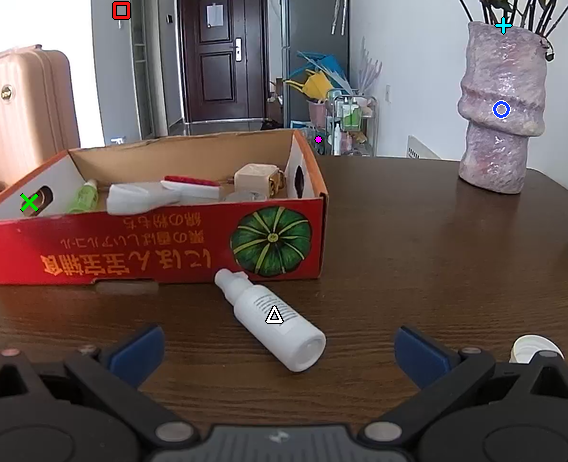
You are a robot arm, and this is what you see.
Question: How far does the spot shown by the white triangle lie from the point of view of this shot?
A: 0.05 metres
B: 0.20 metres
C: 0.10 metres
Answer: B

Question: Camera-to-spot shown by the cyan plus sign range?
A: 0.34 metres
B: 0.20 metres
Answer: A

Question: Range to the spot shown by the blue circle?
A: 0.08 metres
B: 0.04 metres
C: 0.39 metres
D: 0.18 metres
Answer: C

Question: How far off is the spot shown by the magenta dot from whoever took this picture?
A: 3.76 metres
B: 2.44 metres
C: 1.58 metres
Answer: B

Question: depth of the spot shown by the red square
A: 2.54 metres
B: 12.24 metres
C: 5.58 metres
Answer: A

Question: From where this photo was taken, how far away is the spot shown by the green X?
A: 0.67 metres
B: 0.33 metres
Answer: B

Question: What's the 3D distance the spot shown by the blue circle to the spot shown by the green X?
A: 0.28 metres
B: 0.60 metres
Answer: B

